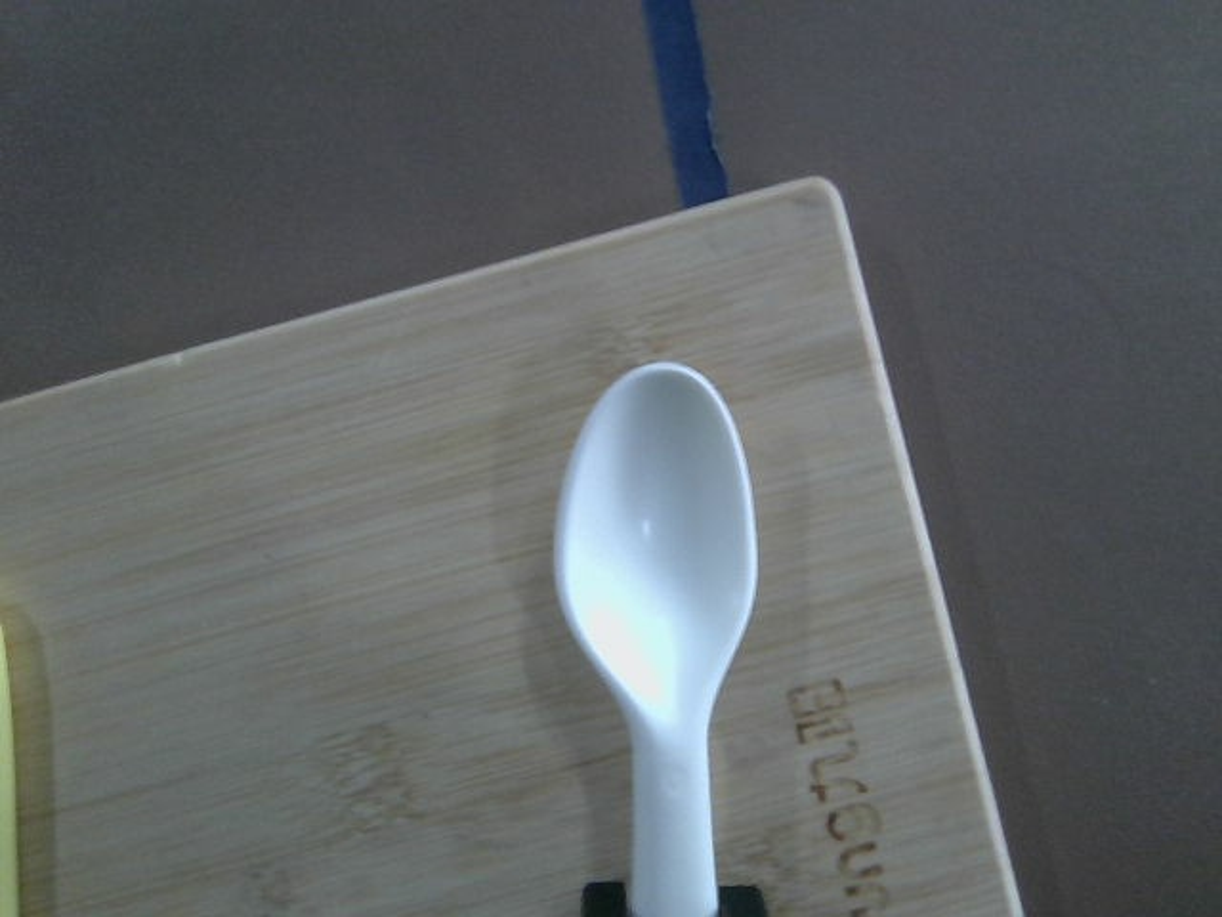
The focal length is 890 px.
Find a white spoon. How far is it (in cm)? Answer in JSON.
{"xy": [655, 524], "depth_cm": 14.8}
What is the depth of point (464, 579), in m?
0.16
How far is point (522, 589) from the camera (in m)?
0.16
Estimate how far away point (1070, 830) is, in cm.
16.9
